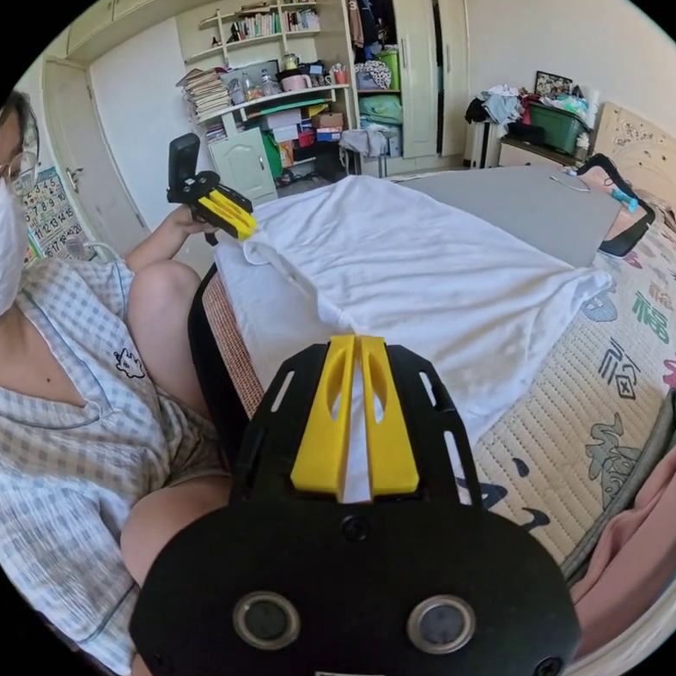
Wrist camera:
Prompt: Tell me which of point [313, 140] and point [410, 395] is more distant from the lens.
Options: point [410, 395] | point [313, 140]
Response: point [313, 140]

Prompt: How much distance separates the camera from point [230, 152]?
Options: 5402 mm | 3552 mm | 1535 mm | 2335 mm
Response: 1535 mm

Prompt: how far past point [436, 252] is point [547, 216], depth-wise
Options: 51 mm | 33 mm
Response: 51 mm

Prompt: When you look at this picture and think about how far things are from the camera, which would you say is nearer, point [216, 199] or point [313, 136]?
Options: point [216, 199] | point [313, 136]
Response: point [216, 199]

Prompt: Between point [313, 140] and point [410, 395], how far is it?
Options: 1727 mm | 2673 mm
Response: 2673 mm

